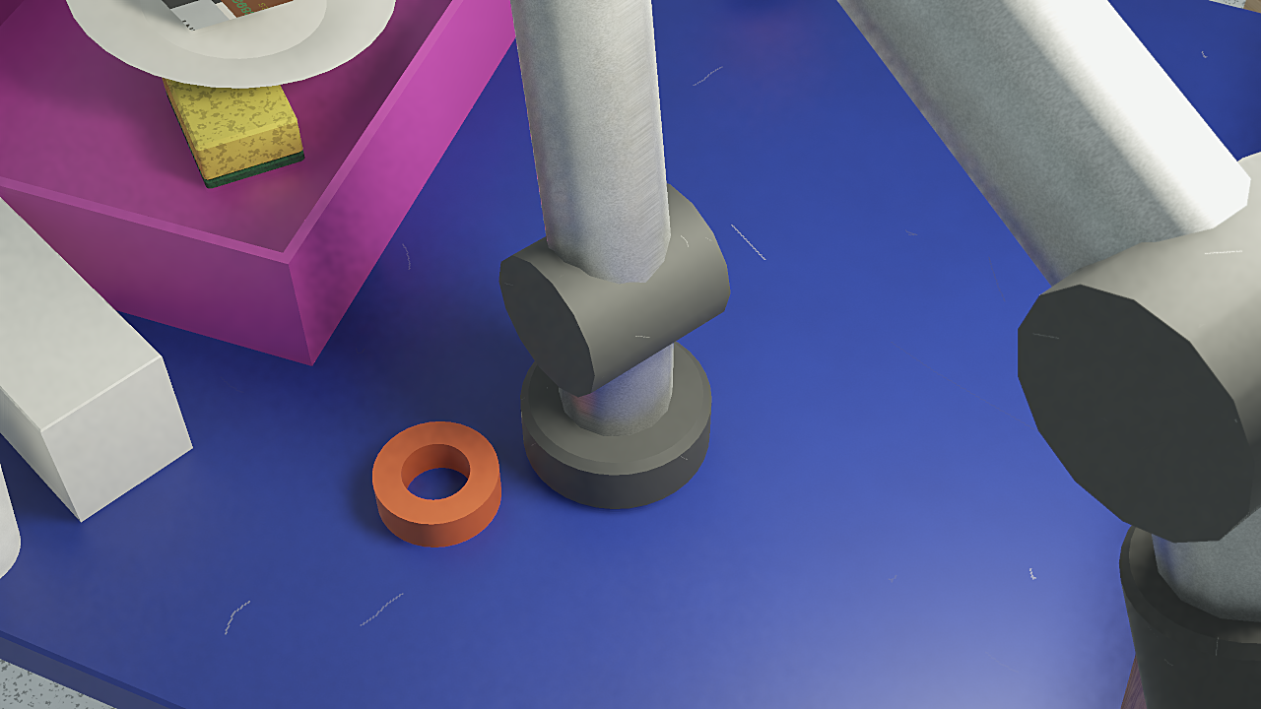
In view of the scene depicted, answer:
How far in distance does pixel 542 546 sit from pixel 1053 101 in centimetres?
43.0

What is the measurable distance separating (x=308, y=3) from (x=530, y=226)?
0.656ft

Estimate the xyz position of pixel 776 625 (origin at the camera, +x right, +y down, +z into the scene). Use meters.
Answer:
(0.065, 0.120, 0.746)

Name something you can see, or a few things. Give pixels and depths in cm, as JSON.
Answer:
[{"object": "sponge", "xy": [235, 129], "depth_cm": 90.4}]

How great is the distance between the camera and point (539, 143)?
658 millimetres

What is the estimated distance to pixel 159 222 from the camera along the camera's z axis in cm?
80.3

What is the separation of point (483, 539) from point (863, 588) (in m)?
0.175

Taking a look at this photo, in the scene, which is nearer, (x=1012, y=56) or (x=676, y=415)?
(x=1012, y=56)

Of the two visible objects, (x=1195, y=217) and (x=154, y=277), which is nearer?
(x=1195, y=217)

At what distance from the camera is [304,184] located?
92.2cm

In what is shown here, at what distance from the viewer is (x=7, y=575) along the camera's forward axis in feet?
2.508

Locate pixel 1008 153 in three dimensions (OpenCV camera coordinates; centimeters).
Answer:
(9.0, -4.8, 40.3)

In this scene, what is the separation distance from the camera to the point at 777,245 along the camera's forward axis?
0.895 meters

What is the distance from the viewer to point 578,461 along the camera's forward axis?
763 millimetres

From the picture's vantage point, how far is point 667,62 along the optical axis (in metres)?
0.991

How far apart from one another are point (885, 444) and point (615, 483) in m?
0.138

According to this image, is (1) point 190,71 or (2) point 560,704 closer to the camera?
(2) point 560,704

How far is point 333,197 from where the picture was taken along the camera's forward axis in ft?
2.672
